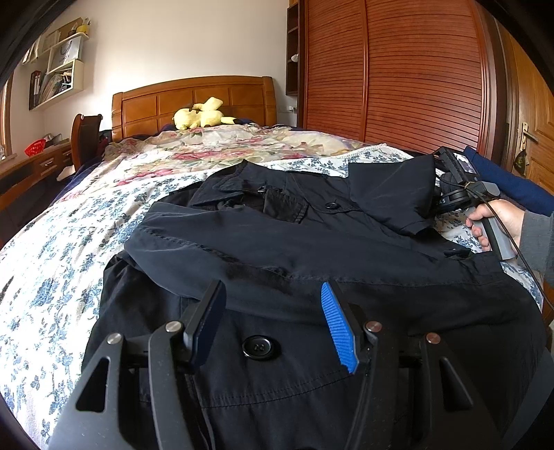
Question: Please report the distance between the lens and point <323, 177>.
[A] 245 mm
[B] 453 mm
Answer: B

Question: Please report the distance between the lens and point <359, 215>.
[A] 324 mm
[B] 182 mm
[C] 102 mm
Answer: A

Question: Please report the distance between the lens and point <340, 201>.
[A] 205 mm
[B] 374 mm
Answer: B

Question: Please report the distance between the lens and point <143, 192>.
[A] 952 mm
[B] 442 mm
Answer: B

